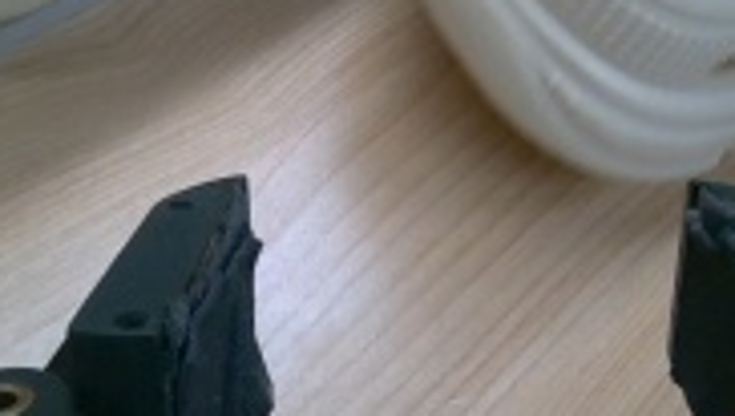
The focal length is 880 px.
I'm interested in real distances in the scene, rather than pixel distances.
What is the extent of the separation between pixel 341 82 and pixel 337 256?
51 mm

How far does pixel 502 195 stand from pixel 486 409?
0.06 meters

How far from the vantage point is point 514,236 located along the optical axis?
0.22m

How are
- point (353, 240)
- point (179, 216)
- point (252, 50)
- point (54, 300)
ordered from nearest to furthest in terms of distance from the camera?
point (179, 216) → point (54, 300) → point (353, 240) → point (252, 50)

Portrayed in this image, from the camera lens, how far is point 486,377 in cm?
19.8

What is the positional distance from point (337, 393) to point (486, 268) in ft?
0.17

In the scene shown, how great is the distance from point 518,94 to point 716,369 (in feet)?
0.35

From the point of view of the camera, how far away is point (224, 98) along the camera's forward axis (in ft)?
0.72

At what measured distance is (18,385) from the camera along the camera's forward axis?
2.85 inches

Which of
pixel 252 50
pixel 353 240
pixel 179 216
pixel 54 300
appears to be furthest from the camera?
pixel 252 50

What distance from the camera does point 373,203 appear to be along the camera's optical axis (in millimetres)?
214

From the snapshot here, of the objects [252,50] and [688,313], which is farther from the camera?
[252,50]

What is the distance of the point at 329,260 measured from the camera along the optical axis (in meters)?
0.20

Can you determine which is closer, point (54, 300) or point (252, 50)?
point (54, 300)

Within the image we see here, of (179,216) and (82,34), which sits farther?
(82,34)

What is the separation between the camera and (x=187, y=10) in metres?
0.23

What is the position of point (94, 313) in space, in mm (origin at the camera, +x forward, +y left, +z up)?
(77, 24, -9)

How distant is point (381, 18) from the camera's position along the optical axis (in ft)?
0.80

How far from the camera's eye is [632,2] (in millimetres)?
168

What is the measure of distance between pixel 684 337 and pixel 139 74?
0.16 metres

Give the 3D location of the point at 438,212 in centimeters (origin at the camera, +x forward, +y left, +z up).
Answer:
(21.7, -1.8, -0.1)

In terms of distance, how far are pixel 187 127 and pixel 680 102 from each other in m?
0.11

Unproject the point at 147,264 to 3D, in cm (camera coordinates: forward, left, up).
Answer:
(8.5, 2.1, -0.6)
